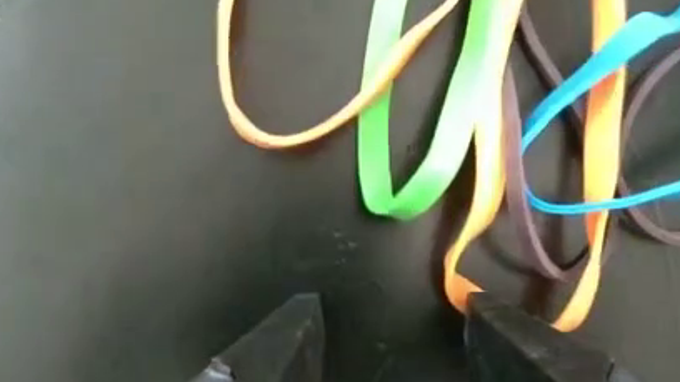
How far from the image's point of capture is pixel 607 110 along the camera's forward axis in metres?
0.10

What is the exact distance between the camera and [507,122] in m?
0.10

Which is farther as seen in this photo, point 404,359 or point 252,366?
point 404,359

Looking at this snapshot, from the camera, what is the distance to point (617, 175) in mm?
104

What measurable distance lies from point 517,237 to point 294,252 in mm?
43

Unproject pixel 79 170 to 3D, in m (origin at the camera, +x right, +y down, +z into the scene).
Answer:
(-0.049, -0.004, 0.101)

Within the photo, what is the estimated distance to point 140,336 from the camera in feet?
0.33

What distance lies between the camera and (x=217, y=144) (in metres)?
0.10

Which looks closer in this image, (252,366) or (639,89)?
(252,366)

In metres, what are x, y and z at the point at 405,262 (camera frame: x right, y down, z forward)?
(0.013, 0.014, 0.104)

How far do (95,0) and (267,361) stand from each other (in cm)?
7.5

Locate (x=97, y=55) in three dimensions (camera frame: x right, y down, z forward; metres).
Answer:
(-0.046, -0.025, 0.103)

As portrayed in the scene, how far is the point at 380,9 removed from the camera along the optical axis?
4.02 inches

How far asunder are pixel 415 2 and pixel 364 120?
25 mm

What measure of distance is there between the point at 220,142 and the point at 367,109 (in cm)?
2.8

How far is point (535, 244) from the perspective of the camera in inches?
4.01

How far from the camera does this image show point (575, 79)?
9.9 centimetres

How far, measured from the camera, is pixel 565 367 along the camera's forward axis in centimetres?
7.1

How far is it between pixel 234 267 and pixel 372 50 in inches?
1.88

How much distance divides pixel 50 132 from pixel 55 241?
20 mm
